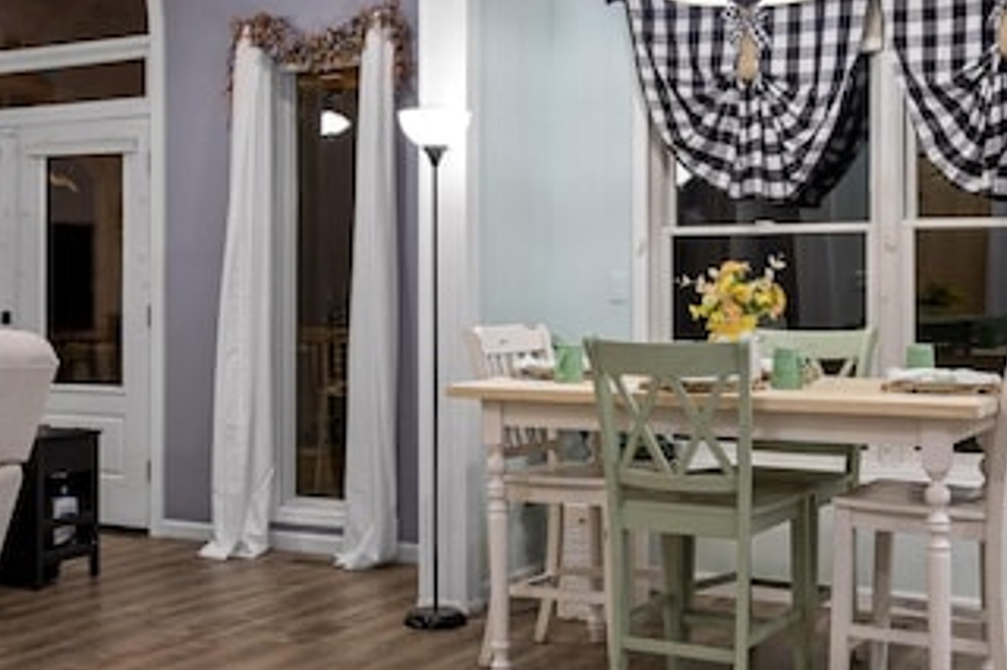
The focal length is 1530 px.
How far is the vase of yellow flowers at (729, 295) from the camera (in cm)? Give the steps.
Edges: (687, 306), (787, 306)
Physical size ≈ 28.4 cm
Size in the image = 787 - 687 = 100 px
Distance from the camera = focal length · physical size / size in the image = 1530 · 28.4 / 100 = 434.5 cm
